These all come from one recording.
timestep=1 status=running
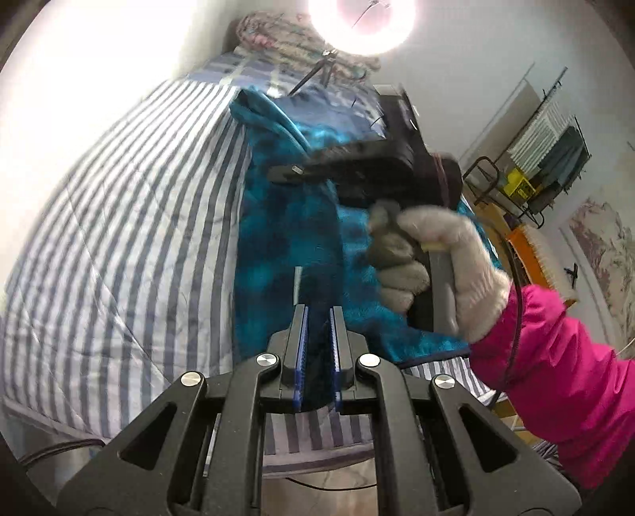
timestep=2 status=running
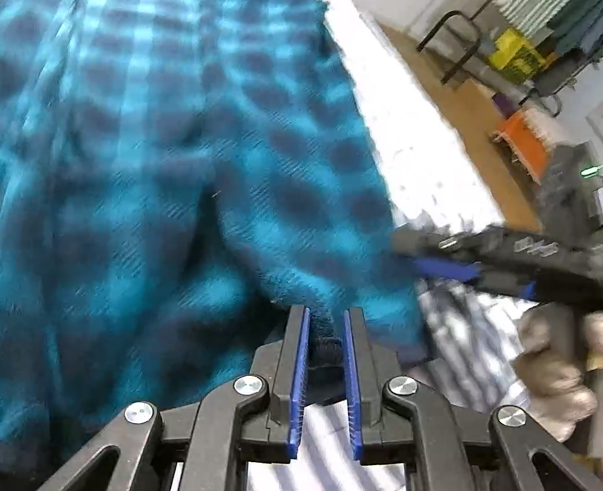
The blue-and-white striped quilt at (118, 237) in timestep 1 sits 20.7 centimetres from the camera.
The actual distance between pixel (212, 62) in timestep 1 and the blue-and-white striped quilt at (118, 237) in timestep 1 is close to 92.0 centimetres.
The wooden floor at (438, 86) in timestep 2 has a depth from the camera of 171.1 centimetres.
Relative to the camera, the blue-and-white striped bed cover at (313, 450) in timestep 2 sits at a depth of 18.3 centimetres.
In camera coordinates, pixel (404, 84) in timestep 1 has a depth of 146.7 centimetres.
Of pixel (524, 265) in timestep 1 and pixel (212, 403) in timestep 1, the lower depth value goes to pixel (212, 403) in timestep 1.
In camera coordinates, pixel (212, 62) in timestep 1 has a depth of 69.2 centimetres.
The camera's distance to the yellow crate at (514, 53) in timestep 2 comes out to 170.9 centimetres.
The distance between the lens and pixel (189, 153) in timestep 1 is 32.7 centimetres.
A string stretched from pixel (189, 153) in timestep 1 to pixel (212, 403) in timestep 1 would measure 37.6 centimetres.
